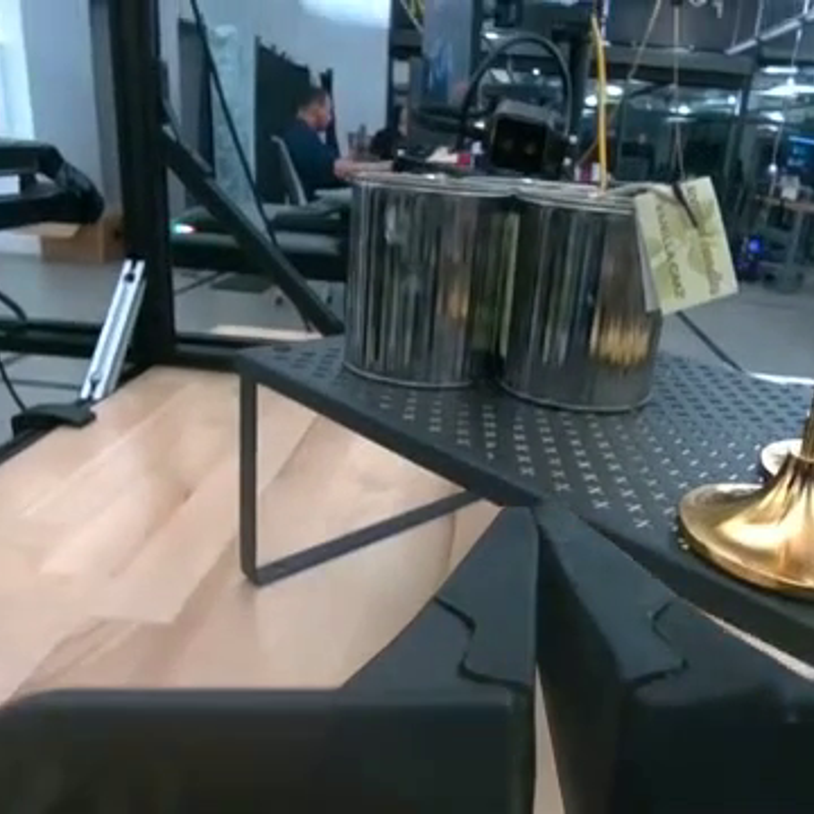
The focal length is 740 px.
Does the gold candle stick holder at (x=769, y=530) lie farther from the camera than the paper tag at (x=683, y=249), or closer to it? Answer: Closer
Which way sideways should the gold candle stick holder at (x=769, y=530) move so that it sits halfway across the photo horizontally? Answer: Left
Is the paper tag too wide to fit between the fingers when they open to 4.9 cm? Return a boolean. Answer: False
